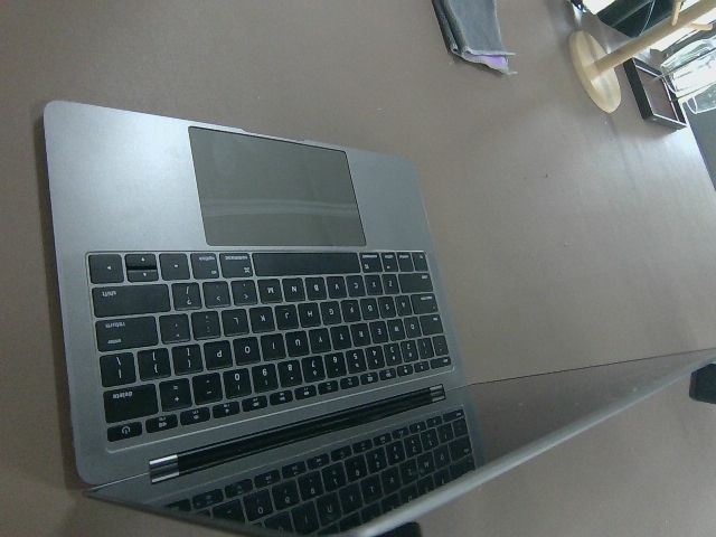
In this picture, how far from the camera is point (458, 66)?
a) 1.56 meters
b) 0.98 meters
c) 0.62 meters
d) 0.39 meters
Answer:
c
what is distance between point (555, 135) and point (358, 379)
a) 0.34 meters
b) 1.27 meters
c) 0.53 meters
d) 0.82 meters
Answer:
c
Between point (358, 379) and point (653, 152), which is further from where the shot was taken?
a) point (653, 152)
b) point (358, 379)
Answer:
a
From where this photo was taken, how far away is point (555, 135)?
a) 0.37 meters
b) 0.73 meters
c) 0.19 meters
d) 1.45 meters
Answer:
b
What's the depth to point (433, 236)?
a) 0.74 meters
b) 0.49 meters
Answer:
b
